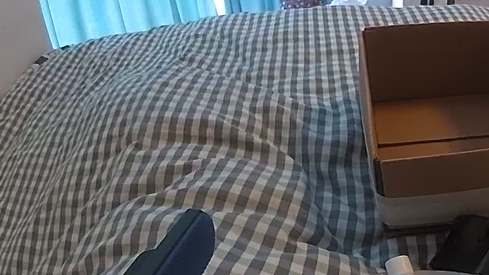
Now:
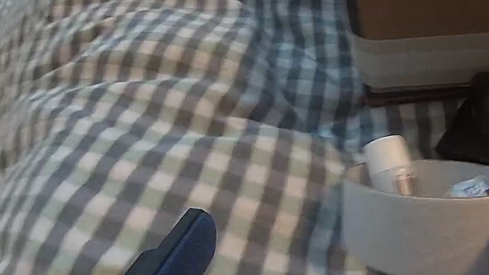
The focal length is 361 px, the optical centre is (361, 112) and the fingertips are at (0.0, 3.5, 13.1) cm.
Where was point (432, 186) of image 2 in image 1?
out of view
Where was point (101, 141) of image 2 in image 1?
[219, 249]
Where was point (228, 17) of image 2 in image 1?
[286, 170]
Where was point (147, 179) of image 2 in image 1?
out of view
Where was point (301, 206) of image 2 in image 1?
out of view
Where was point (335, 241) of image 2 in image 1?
out of view
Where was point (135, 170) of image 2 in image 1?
[247, 269]
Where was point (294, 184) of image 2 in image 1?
out of view
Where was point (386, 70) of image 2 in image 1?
[398, 215]
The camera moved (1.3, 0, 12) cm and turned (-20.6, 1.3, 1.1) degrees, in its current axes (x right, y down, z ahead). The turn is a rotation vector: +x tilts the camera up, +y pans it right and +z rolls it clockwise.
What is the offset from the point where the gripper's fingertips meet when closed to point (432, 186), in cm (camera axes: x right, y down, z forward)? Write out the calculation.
Match in image 1: out of view, so can't triangulate
Depth by eye ≈ 16.5 cm
Right of the camera = (x − centre x) × depth / focal length = (432 − 361) × 16.5 / 361 = 3.2 cm
Down from the camera = (y − centre y) × depth / focal length = (186 − 112) × 16.5 / 361 = 3.4 cm
Offset = (right, down, depth) − fingertips = (3.2, 3.4, 16.5) − (0.0, 3.5, 13.1) = (3.2, -0.1, 3.4) cm
Between the fingers? no
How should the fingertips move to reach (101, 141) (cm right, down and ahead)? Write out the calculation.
Match in image 1: (219, 249)
Lens distortion: too large to triangulate
Depth by eye ≈ 13.7 cm
Right of the camera ≈ -12.2 cm
Down from the camera ≈ 1.3 cm
Offset = (right, down, depth) − fingertips = (-12.2, 1.3, 13.7) − (0.0, 3.5, 13.1) = (-12.2, -2.2, 0.6) cm
Between the fingers? no
